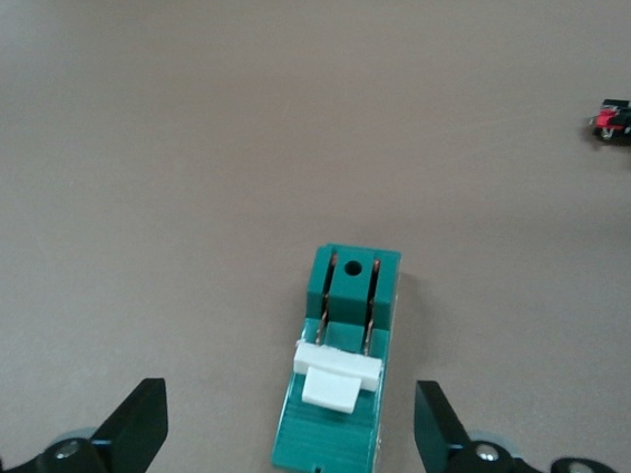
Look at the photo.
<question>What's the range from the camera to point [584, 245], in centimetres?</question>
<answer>26.0 cm.</answer>
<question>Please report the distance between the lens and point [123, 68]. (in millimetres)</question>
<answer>431 mm.</answer>
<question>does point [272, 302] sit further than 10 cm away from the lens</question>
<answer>Yes.</answer>
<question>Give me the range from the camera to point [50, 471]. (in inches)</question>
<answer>3.9 in.</answer>
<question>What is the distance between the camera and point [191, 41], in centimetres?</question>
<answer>44.8 cm.</answer>
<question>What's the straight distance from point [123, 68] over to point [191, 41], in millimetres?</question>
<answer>74 mm.</answer>
